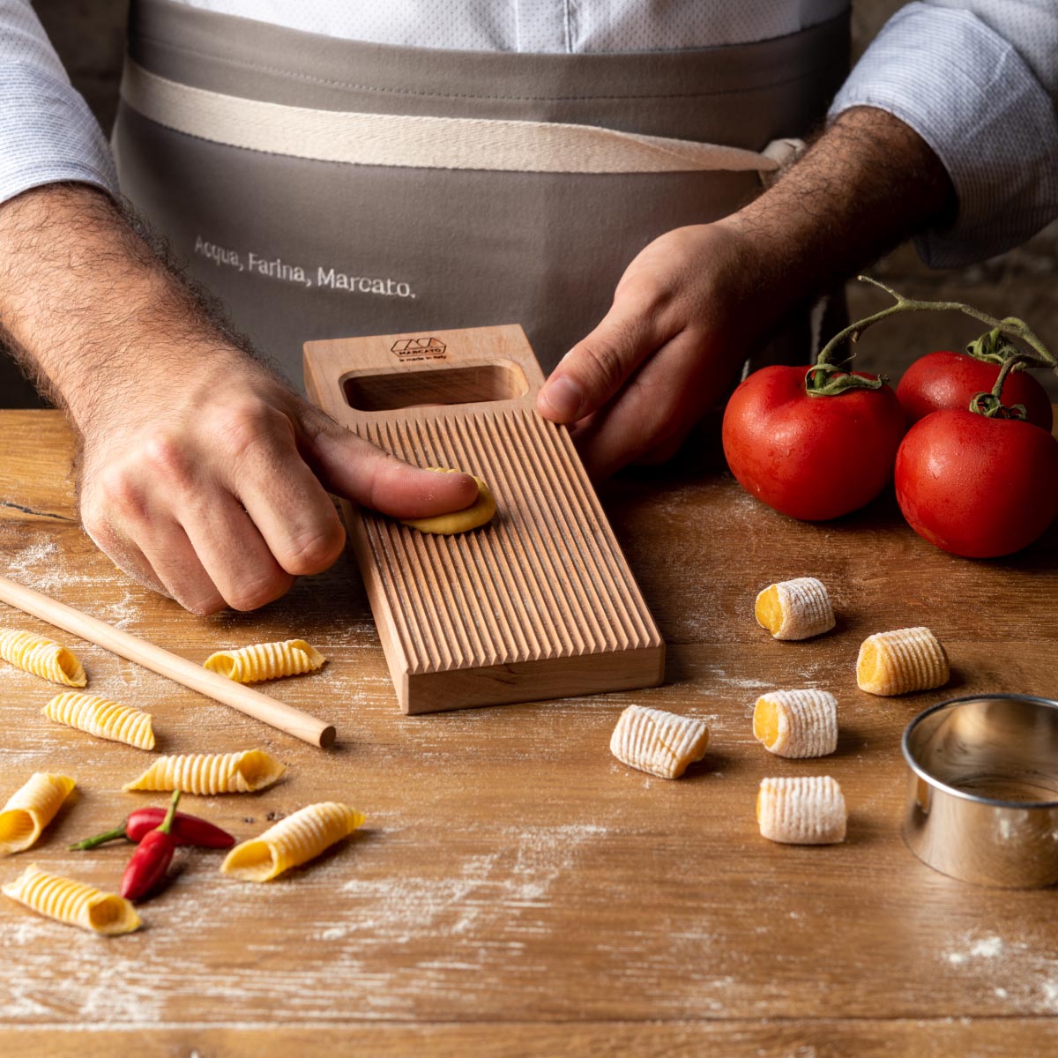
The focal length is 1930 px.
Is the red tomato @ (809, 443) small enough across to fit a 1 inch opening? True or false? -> False.
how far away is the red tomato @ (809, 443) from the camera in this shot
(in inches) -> The camera is 30.3 inches from the red tomato @ (809, 443).
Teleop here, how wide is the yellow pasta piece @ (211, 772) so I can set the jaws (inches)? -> roughly 0.5 inches
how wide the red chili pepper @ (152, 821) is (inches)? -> Looks like 0.5 inches.
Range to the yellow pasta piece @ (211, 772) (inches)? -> Somewhere near 25.1 inches.
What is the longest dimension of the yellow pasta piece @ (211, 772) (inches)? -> Looks like 2.1 inches.
